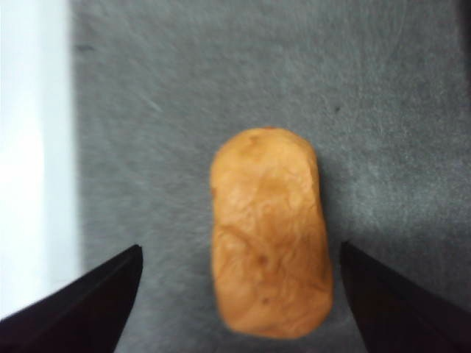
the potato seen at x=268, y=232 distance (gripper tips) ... 1.3 centimetres
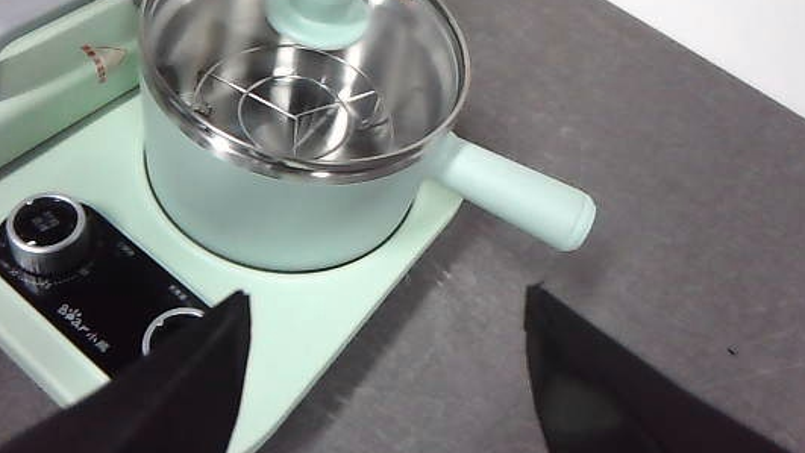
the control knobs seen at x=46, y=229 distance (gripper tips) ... 23.9 centimetres
